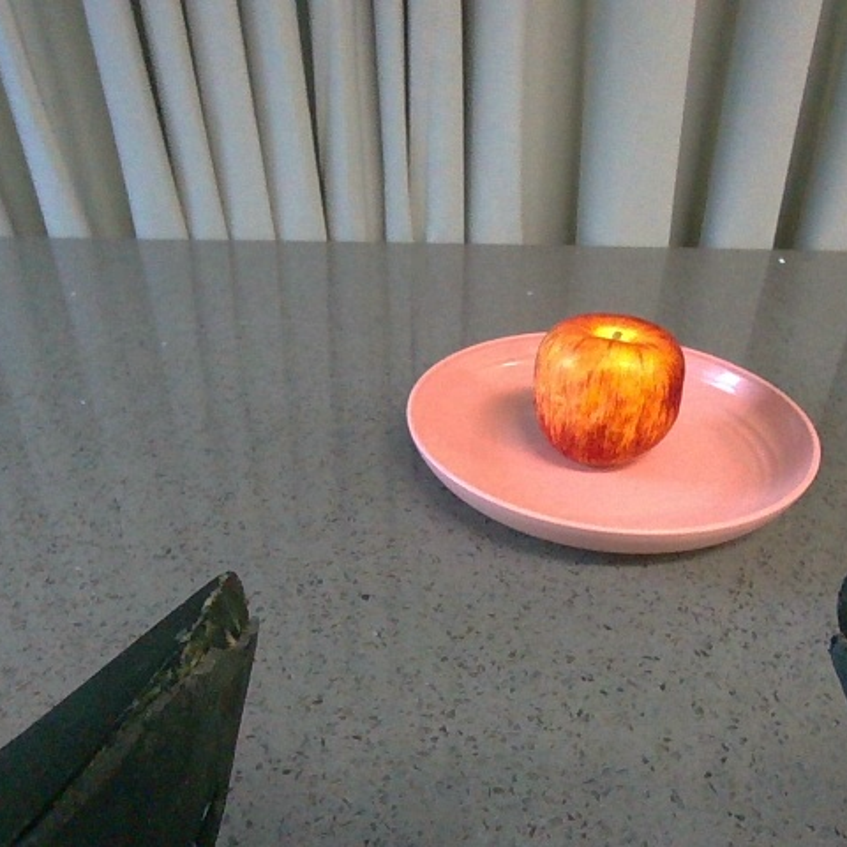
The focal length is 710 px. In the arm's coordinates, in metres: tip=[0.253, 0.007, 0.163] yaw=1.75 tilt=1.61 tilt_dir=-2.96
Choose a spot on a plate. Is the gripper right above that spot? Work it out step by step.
Plate: pixel (736, 459)
Where the gripper would land: below the image
Gap right in the image ≈ 0.126 m
Gap up in the image ≈ 0.218 m
Image right, in the arm's axes = (cos(yaw), sin(yaw)) = (cos(1.75), sin(1.75)) = (-0.178, 0.984)
Image up, in the arm's axes = (-sin(yaw), cos(yaw)) = (-0.984, -0.178)
Move = gap right × image right + gap up × image up = 0.126 × (-0.178, 0.984) + 0.218 × (-0.984, -0.178) = (-0.237, 0.085) m
New position = tip + move = (0.253, 0.007) + (-0.237, 0.085) = (0.016, 0.092) m
Length of the move = √((-0.237)² + 0.085²) = 0.252 m
Lined up (within 0.02 m)? 0.252 ≥ 0.02, so no
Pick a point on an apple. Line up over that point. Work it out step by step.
Apple: pixel (606, 369)
Where the gripper would land: below the image
Gap right in the image ≈ 0.052 m
Gap up in the image ≈ 0.199 m
Image right, in the arm's axes = (cos(yaw), sin(yaw)) = (cos(1.75), sin(1.75)) = (-0.178, 0.984)
Image up, in the arm's axes = (-sin(yaw), cos(yaw)) = (-0.984, -0.178)
Move = gap right × image right + gap up × image up = 0.052 × (-0.178, 0.984) + 0.199 × (-0.984, -0.178) = (-0.205, 0.016) m
New position = tip + move = (0.253, 0.007) + (-0.205, 0.016) = (0.048, 0.023) m
Length of the move = √((-0.205)² + 0.016²) = 0.206 m
Lined up before the move (within 0.02 m)? 0.206 ≥ 0.02, so no
